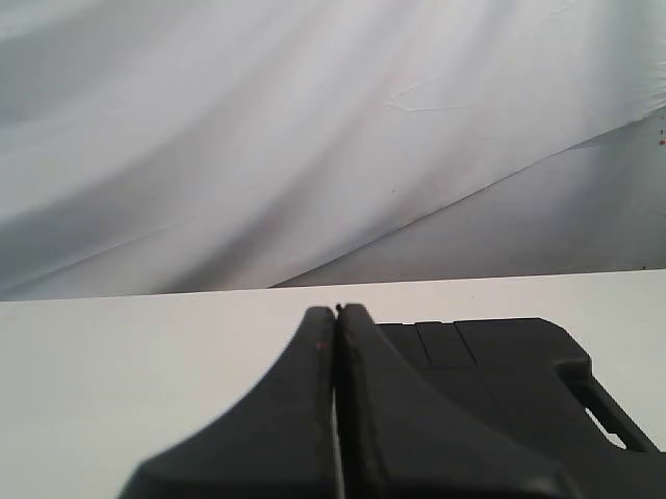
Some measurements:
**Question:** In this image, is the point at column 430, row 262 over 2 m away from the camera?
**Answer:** No

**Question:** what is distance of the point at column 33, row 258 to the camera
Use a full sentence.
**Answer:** The point at column 33, row 258 is at a depth of 0.90 m.

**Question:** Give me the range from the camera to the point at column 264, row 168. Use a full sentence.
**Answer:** The distance from the camera to the point at column 264, row 168 is 0.88 m.

